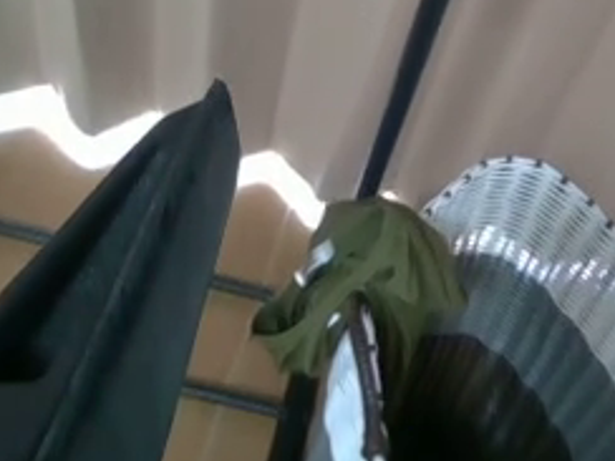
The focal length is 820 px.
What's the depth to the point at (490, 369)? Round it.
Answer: 39 in.
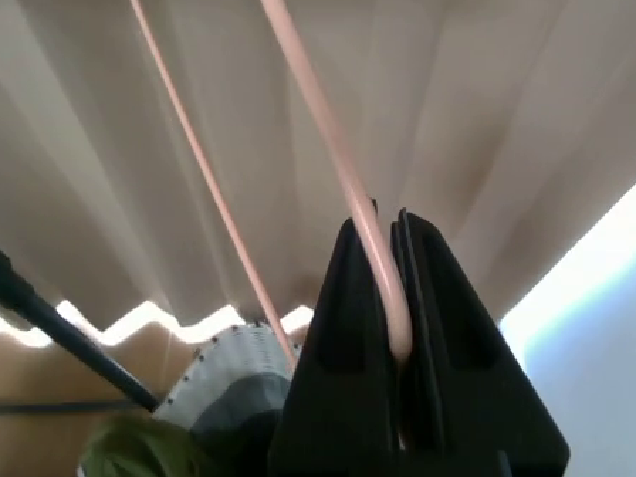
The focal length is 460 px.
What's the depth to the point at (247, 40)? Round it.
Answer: 20 in.
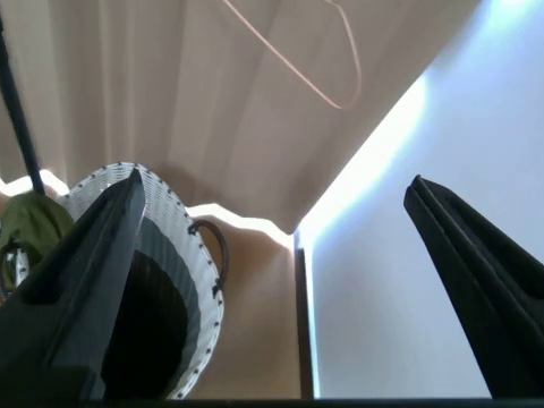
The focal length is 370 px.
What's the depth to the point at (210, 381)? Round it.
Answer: 37 in.
